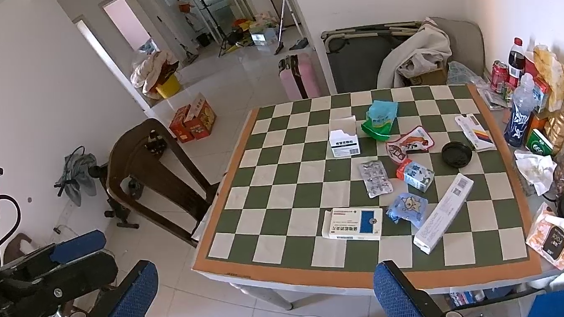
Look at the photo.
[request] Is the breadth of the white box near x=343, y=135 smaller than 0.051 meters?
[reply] Nope
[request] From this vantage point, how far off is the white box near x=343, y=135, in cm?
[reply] 67.8 centimeters
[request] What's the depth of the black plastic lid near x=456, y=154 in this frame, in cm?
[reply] 56.1 centimeters
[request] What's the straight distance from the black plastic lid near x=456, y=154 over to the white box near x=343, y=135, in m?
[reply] 0.333 meters
